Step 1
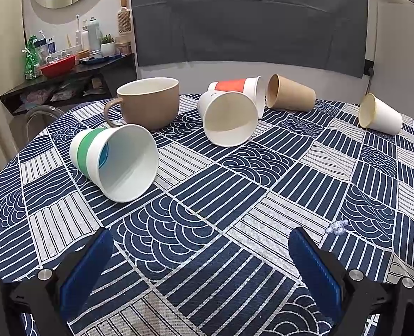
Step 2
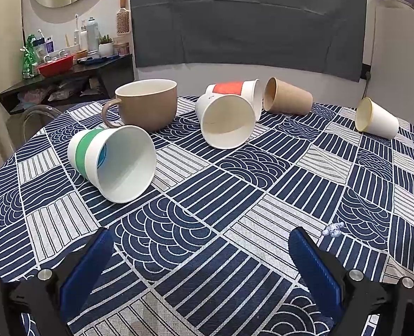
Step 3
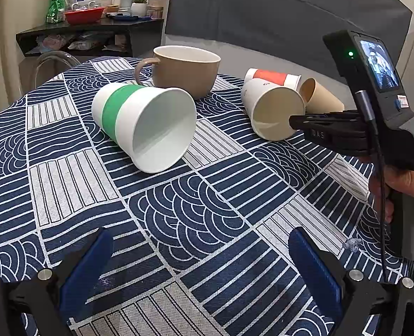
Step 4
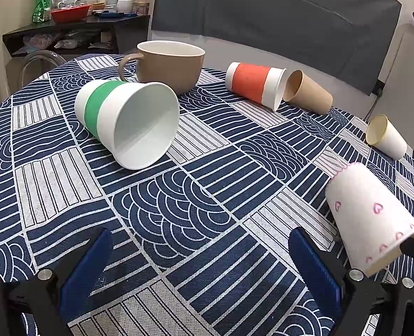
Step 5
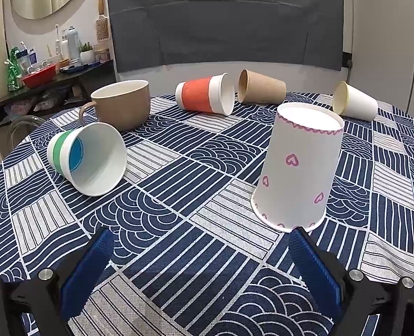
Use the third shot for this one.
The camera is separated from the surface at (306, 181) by 0.231 m.
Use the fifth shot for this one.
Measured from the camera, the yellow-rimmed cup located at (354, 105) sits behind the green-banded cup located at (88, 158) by 0.092 m.
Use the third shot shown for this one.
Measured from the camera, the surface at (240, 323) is 0.110 m away.
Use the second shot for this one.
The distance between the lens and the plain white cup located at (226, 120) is 0.289 m.
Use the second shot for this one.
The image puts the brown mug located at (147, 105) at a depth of 0.293 m.
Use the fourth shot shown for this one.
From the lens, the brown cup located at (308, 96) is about 0.358 m away.
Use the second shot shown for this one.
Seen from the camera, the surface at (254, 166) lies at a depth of 0.265 m.
